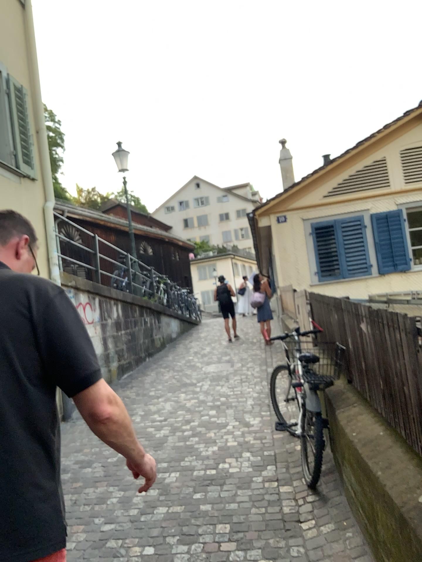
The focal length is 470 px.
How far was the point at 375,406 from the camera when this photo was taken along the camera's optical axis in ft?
8.13

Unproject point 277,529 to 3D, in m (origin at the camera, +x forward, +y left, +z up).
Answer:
(2.82, -0.39, -1.49)

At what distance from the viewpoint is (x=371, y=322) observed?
236 centimetres

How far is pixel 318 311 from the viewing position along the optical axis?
4152 mm

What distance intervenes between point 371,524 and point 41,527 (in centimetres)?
182

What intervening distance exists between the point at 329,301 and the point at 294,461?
1.31m

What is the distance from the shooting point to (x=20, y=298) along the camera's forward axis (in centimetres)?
108

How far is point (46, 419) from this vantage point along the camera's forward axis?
1.09 metres

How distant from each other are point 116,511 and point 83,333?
2.63 meters

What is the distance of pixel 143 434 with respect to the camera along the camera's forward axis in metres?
4.84

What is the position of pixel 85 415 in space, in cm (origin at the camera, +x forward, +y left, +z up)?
(115, 31, -33)

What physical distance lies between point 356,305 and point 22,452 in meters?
2.10

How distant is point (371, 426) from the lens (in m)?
2.58

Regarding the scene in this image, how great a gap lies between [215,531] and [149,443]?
5.99 ft

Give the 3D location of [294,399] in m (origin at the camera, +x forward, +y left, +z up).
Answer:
(4.36, -0.76, -1.11)

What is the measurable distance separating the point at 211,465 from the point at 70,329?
3.16m

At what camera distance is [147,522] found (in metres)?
3.06

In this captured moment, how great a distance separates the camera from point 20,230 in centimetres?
133
